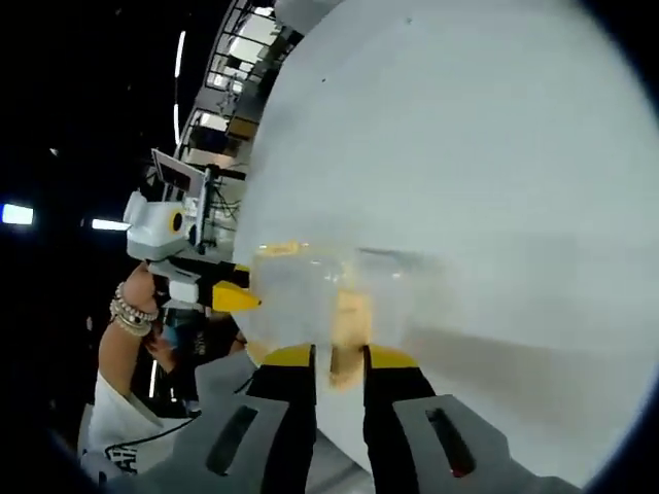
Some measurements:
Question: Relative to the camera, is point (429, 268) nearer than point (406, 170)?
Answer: yep

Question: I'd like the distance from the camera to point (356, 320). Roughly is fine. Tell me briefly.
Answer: It's roughly 12 centimetres from the lens.

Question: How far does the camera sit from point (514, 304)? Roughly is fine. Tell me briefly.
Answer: 10 centimetres from the camera.

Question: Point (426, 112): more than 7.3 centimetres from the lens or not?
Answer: yep

